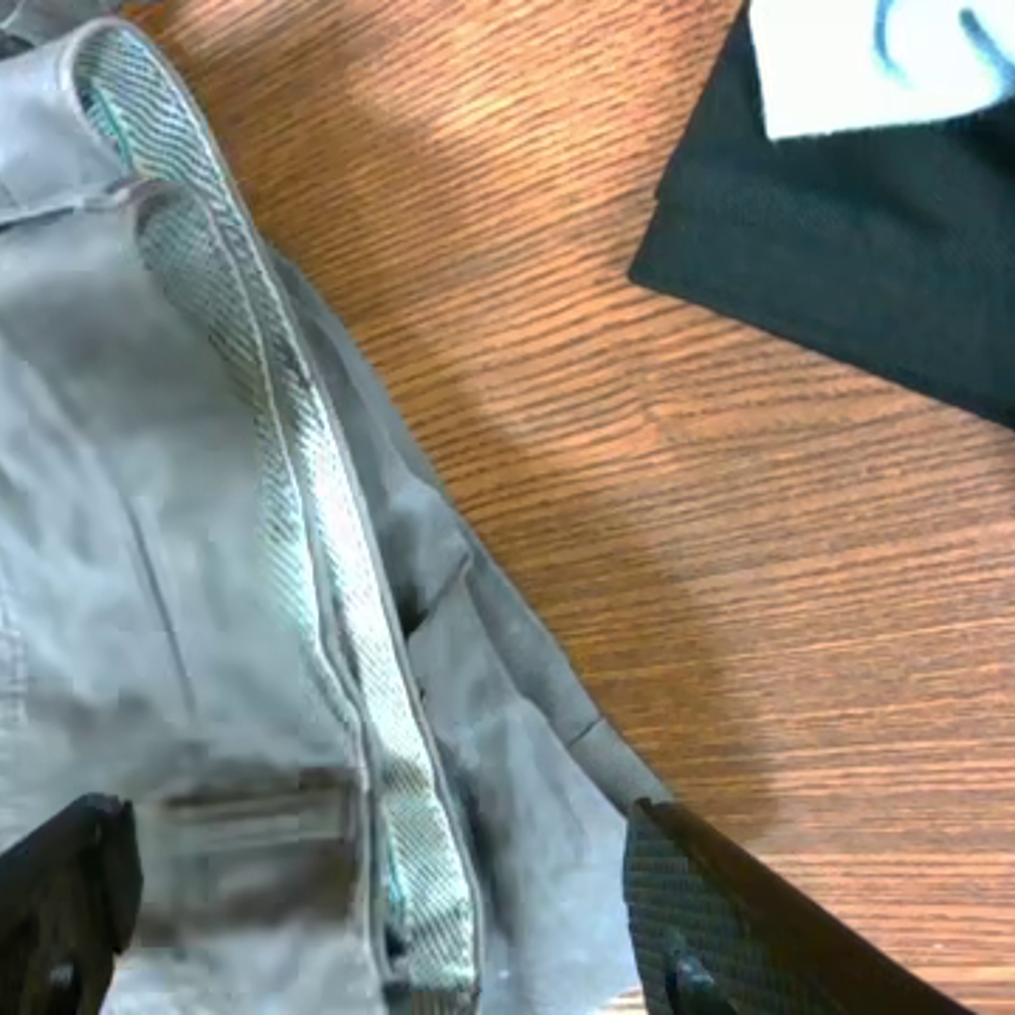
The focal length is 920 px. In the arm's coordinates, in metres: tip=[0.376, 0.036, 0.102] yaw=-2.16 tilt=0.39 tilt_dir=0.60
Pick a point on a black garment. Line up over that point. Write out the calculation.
Black garment: at (912, 243)
Spot straight below the gripper: (573, 529)
Offset right in the image ≈ 0.054 m
Offset up in the image ≈ 0.060 m
Image right, in the arm's axes = (cos(yaw), sin(yaw)) = (cos(-2.16), sin(-2.16)) = (-0.556, -0.831)
Image up, in the arm's axes = (-sin(yaw), cos(yaw)) = (0.831, -0.556)
Move = offset right × image right + offset up × image up = 0.054 × (-0.556, -0.831) + 0.060 × (0.831, -0.556) = (0.020, -0.078) m
Goal = tip + move = (0.376, 0.036) + (0.020, -0.078) = (0.396, -0.042) m
Length of the move = √(0.020² + (-0.078)²) = 0.081 m
Lined up before moving (within 0.02 m)? 0.081 ≥ 0.02, so no
